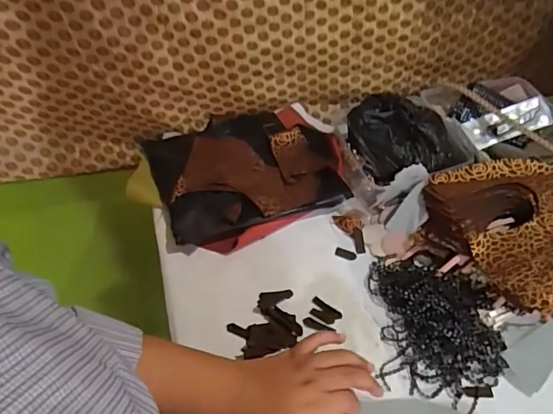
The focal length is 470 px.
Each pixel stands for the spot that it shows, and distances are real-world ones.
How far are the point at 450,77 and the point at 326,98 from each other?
21.6 cm

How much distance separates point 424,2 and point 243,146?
1.079 feet

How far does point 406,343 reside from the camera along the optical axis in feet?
1.744

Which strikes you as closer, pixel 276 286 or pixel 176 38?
pixel 276 286

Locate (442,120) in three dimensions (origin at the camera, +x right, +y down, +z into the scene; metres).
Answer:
(0.244, -0.128, 0.687)

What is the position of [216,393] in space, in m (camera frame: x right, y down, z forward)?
(-0.053, 0.164, 0.414)

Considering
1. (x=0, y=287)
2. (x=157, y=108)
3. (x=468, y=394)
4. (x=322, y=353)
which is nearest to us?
(x=0, y=287)

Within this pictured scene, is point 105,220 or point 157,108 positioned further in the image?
point 105,220

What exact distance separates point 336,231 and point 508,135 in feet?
1.017

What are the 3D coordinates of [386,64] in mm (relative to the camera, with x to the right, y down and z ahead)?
(178, -231, 755)

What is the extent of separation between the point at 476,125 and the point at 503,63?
0.176 m

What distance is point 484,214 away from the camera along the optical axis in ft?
1.936

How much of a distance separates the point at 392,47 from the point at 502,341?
45.1 centimetres

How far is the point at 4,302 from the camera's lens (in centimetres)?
23.6

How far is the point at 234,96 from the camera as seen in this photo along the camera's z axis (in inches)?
29.01

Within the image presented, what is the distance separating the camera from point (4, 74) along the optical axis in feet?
2.038

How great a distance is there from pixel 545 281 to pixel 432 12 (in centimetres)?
40.5

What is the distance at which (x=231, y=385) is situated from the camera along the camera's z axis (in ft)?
1.369

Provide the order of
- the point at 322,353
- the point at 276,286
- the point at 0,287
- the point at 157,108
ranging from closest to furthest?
the point at 0,287, the point at 322,353, the point at 276,286, the point at 157,108

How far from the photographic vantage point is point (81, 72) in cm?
63.1

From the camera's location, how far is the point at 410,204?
620mm

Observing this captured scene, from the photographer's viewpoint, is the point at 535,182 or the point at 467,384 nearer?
the point at 467,384

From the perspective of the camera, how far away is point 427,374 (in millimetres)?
511
